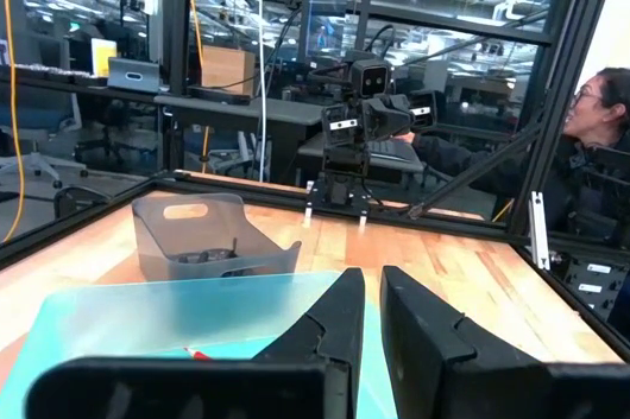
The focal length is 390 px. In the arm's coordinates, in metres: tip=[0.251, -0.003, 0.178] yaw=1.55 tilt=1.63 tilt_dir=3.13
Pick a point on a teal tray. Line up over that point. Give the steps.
Teal tray: pixel (139, 319)
Going straight down, the gripper lands: below the image
Gap right in the image ~ -0.156 m
Gap up in the image ~ 0.184 m
Image right, in the arm's axes = (cos(yaw), sin(yaw)) = (cos(1.55), sin(1.55)) = (0.021, 1.000)
Image up, in the arm's axes = (-sin(yaw), cos(yaw)) = (-1.000, 0.021)
Move = gap right * image right + gap up * image up = -0.156 * (0.021, 1.000) + 0.184 * (-1.000, 0.021) = (-0.187, -0.152) m
Target = tip + move = (0.251, -0.003) + (-0.187, -0.152) = (0.064, -0.155) m
Distance to move = sqrt((-0.187)**2 + (-0.152)**2) = 0.241 m
Already lined up (within 0.02 m)? 0.241 >= 0.02, so no
